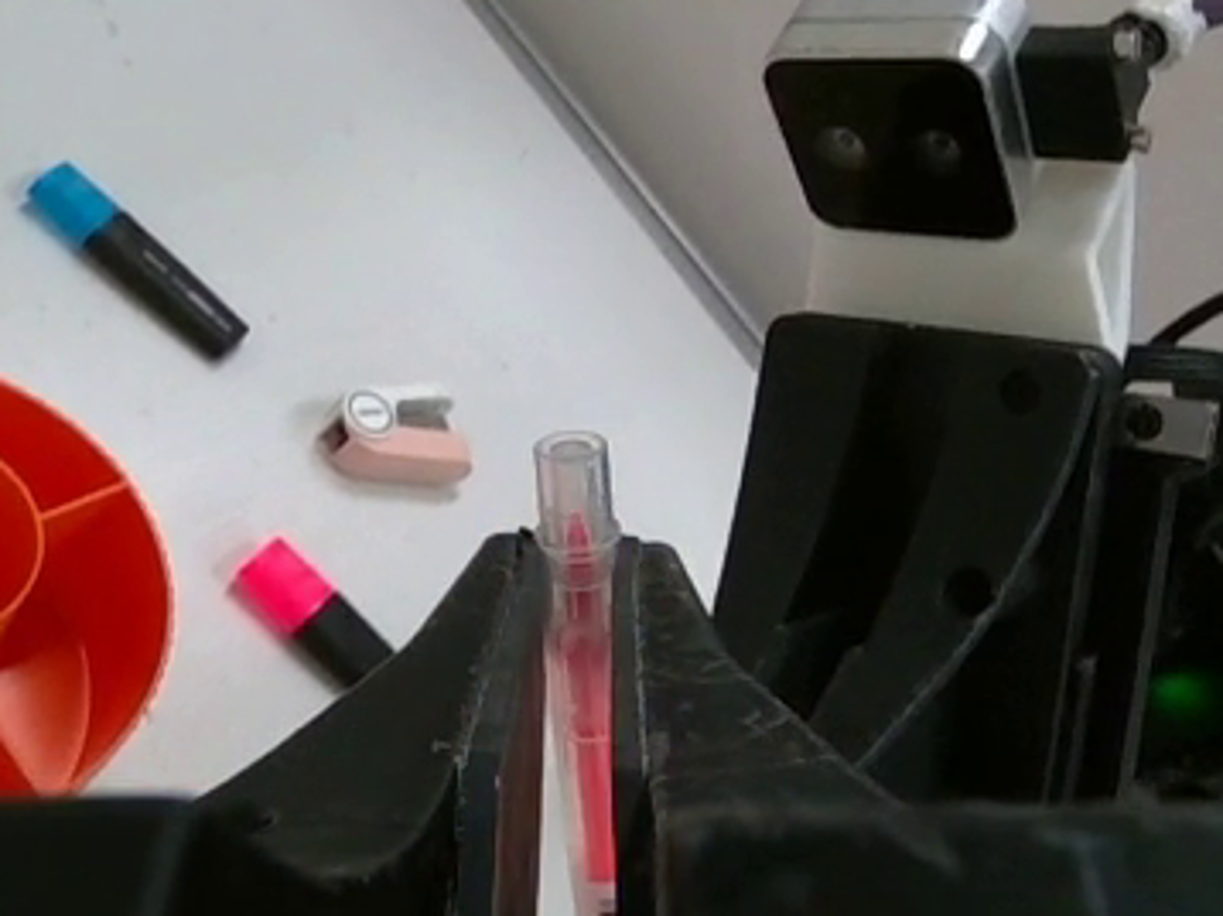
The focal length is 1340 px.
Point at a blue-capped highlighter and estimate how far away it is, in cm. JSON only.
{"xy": [66, 196], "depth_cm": 55.7}
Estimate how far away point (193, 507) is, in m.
0.526
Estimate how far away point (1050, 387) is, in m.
0.208
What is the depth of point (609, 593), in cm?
13.3
